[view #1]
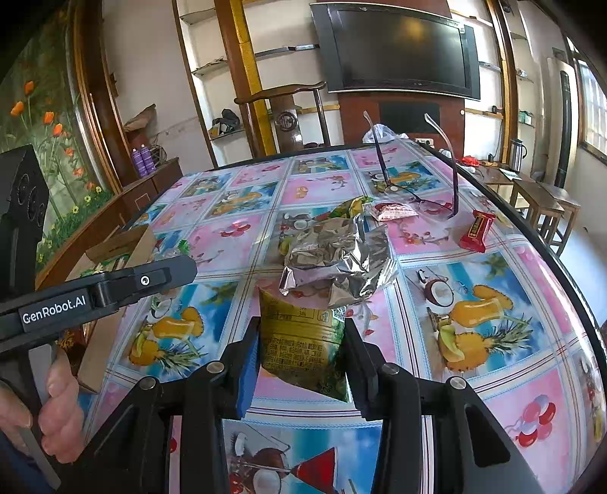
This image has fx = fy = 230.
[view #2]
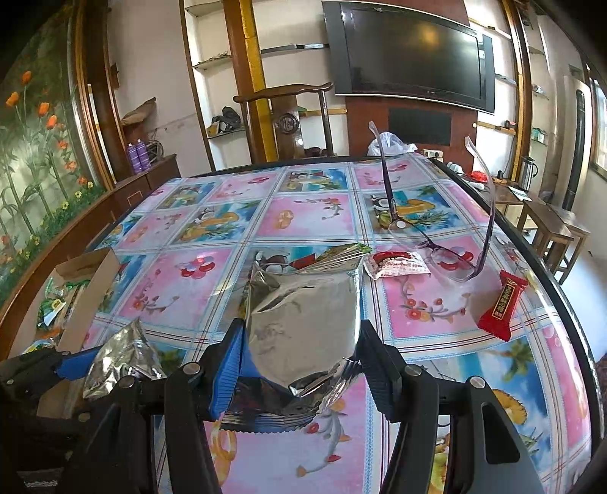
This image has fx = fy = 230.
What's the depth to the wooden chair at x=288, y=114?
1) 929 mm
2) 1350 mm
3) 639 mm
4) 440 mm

1

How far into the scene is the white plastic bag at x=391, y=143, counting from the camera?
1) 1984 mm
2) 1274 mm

2

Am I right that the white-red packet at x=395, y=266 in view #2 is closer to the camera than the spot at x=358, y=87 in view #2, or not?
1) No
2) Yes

2

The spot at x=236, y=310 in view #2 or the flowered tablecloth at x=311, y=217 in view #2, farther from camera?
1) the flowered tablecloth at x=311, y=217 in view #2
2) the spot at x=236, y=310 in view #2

1

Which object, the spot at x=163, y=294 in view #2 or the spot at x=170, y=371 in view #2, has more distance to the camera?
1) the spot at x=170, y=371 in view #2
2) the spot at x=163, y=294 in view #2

2

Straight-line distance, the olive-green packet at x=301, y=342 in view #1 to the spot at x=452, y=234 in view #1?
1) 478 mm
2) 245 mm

2

